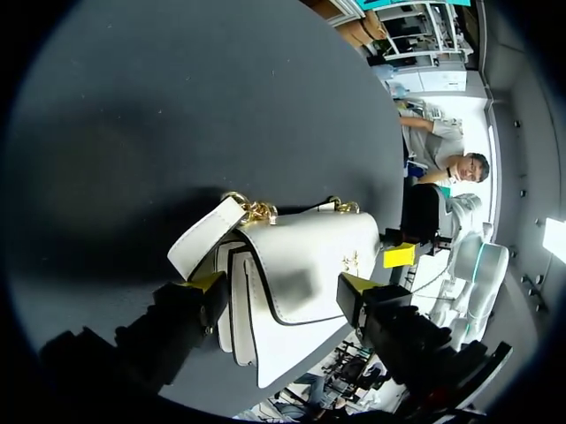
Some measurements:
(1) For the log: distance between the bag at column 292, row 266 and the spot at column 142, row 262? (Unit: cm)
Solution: 10 cm
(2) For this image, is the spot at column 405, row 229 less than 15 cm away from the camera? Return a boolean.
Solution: false
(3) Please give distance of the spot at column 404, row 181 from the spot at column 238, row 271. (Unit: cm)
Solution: 110 cm
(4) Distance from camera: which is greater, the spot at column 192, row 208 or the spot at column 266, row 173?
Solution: the spot at column 266, row 173
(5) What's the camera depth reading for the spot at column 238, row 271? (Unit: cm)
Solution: 11 cm
